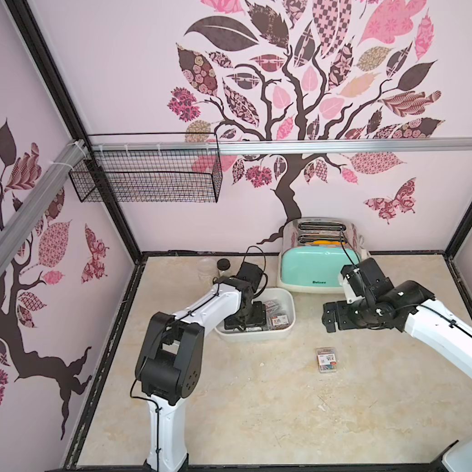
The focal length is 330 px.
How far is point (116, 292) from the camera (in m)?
1.113
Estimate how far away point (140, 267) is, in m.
1.239
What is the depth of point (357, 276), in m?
0.645
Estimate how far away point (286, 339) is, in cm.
100.5
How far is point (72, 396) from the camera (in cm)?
88.6
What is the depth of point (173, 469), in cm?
63.3
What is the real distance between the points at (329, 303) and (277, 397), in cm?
32.7
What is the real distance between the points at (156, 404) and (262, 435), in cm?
36.1
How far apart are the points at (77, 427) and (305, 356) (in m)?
0.656
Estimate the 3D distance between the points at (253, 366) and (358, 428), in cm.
32.7
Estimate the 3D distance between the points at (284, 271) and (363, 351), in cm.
34.2
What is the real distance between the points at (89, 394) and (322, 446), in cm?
67.4
